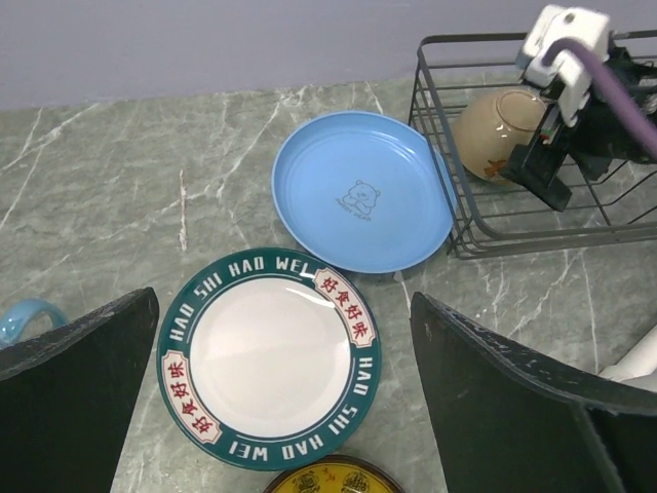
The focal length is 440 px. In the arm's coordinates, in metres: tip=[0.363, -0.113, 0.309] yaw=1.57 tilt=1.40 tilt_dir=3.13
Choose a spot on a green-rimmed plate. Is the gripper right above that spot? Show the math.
Green-rimmed plate: at (270, 341)
Where the gripper would land: (266, 422)
Offset right in the image ≈ 0.000 m
Offset up in the image ≈ 0.072 m
Image right, in the arm's axes = (cos(yaw), sin(yaw)) = (cos(1.57), sin(1.57)) = (0.001, 1.000)
Image up, in the arm's axes = (-sin(yaw), cos(yaw)) = (-1.000, 0.001)
Move = offset right · image right + offset up · image up = 0.000 · (0.001, 1.000) + 0.072 · (-1.000, 0.001) = (-0.072, 0.000) m
New position = tip + move = (0.363, -0.113) + (-0.072, 0.000) = (0.291, -0.113) m
Length of the move = √((-0.072)² + 0.000²) = 0.072 m
Lined up (within 0.02 m)? 0.072 ≥ 0.02, so no
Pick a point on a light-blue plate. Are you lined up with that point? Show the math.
Light-blue plate: at (357, 190)
Where the gripper would land: (266, 422)
Offset right in the image ≈ 0.088 m
Offset up in the image ≈ 0.242 m
Image right, in the arm's axes = (cos(yaw), sin(yaw)) = (cos(1.57), sin(1.57)) = (0.001, 1.000)
Image up, in the arm's axes = (-sin(yaw), cos(yaw)) = (-1.000, 0.001)
Move = offset right · image right + offset up · image up = 0.088 · (0.001, 1.000) + 0.242 · (-1.000, 0.001) = (-0.242, 0.088) m
New position = tip + move = (0.363, -0.113) + (-0.242, 0.088) = (0.121, -0.025) m
Length of the move = √((-0.242)² + 0.088²) = 0.258 m
Lined up (within 0.02 m)? 0.258 ≥ 0.02, so no
